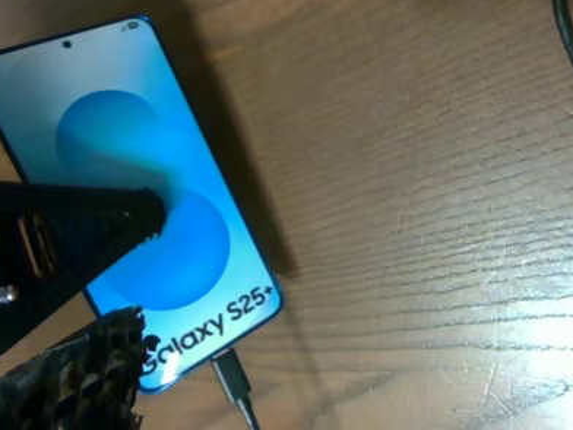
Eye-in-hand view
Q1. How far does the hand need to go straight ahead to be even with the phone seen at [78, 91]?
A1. about 125 mm

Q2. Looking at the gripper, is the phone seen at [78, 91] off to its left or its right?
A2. left

